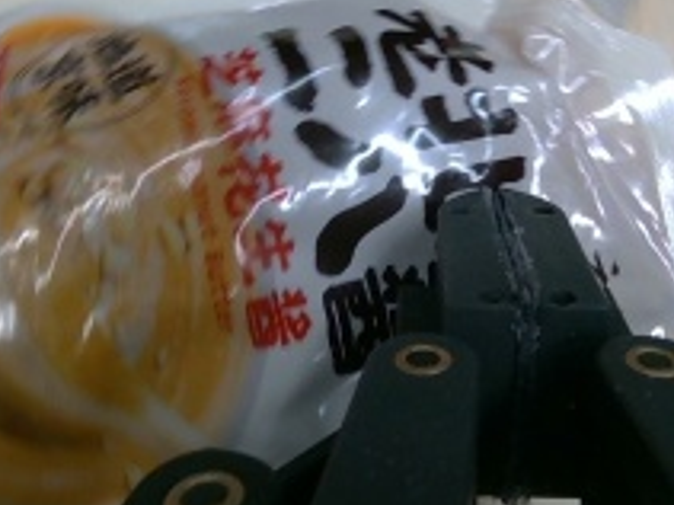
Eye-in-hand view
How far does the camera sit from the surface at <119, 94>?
Around 10.7cm
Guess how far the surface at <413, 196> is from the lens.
Around 9.6cm
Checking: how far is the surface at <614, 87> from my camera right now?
Around 10.1cm
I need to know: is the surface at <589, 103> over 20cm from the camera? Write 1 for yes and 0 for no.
0
